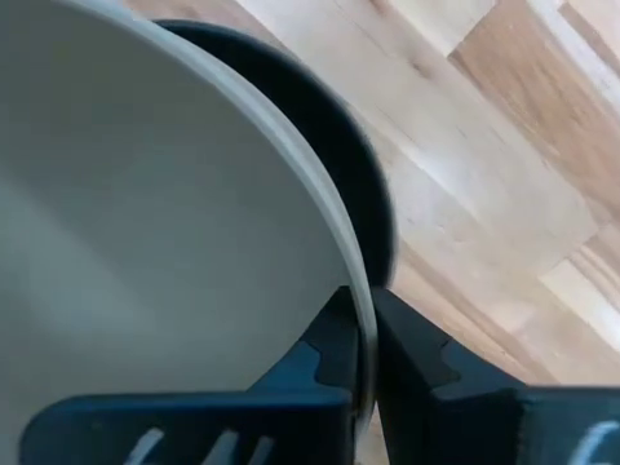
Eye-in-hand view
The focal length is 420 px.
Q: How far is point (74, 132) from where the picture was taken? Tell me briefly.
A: It's roughly 11.3 centimetres from the lens.
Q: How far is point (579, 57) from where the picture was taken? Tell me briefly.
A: It's roughly 18.6 centimetres from the lens.
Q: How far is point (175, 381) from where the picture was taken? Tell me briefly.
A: It's roughly 13.5 centimetres from the lens.
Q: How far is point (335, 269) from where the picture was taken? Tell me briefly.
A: It's roughly 10.3 centimetres from the lens.
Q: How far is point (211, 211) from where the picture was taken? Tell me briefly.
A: It's roughly 11.4 centimetres from the lens.
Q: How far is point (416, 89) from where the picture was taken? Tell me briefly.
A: It's roughly 20.1 centimetres from the lens.
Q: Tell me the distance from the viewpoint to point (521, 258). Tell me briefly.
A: That's 22.5 centimetres.
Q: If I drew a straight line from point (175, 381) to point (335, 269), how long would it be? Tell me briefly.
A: Around 7.0 centimetres, point to point.
